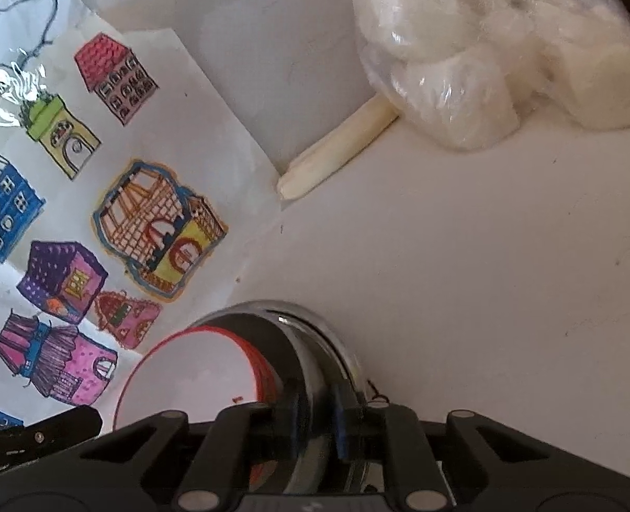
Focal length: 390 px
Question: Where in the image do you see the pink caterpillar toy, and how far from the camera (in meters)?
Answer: Not in this picture.

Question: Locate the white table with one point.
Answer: x=518, y=266

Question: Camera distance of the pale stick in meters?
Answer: 0.302 m.

